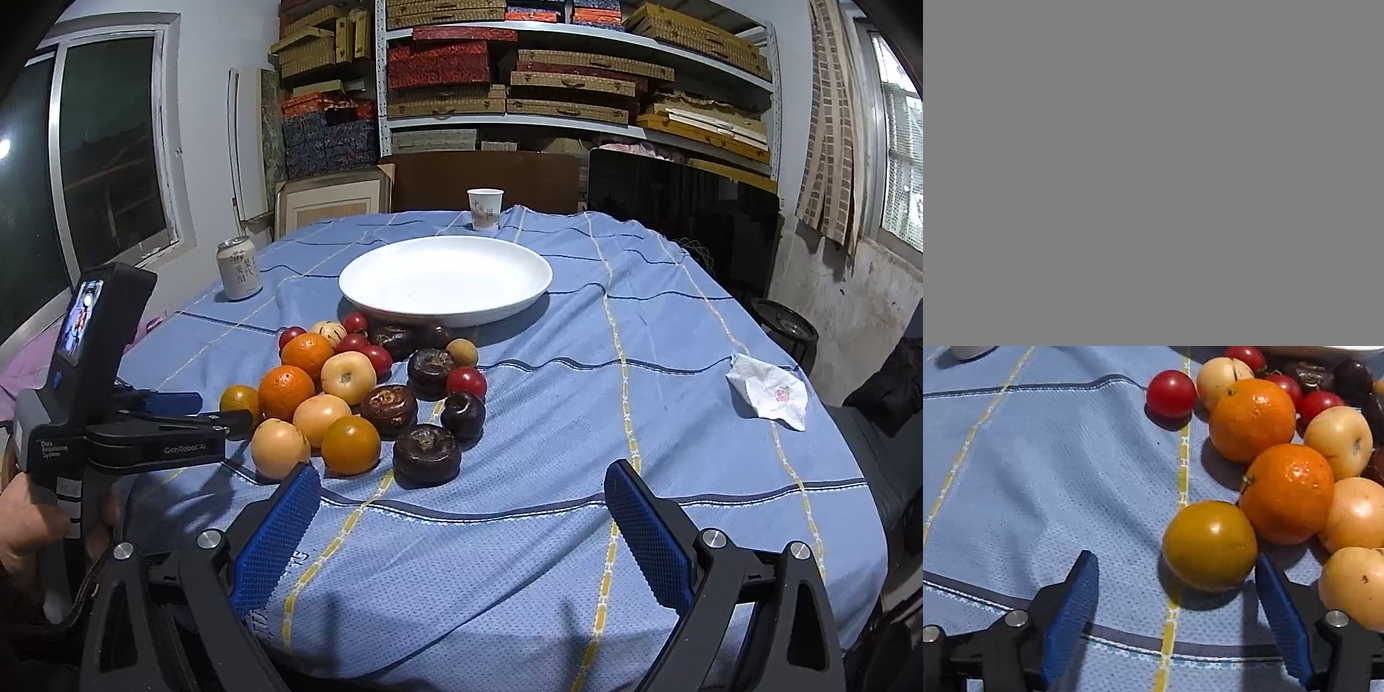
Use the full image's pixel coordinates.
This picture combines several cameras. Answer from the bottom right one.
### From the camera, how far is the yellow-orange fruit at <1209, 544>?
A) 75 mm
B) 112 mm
B

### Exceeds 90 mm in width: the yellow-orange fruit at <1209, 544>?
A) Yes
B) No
B

